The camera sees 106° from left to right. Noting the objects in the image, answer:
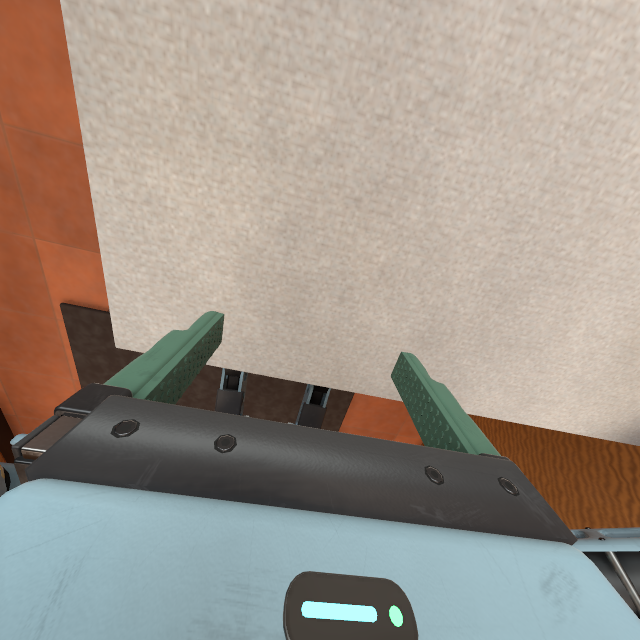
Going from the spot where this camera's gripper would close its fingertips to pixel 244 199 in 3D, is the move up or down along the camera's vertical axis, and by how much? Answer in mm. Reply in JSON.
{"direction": "up", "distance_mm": 107}

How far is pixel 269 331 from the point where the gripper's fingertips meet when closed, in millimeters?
92

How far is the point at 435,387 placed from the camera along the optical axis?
12.1 centimetres

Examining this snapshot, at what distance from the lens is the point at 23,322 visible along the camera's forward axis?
1.059m

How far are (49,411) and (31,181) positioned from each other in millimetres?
1191

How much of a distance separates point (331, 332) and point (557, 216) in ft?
0.665

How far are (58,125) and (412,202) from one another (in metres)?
1.171

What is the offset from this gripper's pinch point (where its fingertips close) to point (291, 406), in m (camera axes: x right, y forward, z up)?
(-0.146, 1.116, -0.440)

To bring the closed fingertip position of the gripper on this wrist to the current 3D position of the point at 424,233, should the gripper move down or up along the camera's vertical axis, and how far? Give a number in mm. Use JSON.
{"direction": "up", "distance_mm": 86}

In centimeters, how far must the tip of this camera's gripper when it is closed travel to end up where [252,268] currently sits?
9.6

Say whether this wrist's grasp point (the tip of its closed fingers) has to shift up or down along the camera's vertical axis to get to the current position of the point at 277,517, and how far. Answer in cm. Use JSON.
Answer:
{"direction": "down", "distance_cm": 1.8}

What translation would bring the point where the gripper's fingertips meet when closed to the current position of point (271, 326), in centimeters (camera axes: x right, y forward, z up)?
(-4.2, 7.8, 1.1)

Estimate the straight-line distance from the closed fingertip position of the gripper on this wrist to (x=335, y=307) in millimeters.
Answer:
78

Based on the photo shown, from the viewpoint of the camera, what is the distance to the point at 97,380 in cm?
117.9

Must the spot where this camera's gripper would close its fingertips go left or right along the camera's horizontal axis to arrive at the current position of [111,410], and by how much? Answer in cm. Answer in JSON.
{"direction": "left", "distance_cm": 4.2}

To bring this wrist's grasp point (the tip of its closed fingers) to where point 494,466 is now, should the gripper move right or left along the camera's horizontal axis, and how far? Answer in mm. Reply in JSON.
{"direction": "right", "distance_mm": 53}

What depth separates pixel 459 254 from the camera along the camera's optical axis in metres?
0.200

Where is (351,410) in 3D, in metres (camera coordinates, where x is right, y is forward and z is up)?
(0.173, 1.319, -0.497)

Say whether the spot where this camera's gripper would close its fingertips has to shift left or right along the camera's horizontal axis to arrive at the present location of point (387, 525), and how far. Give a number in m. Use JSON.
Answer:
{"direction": "right", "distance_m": 0.017}

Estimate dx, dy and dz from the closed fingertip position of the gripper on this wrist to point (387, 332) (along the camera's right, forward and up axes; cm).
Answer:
(7.0, 8.2, 0.5)
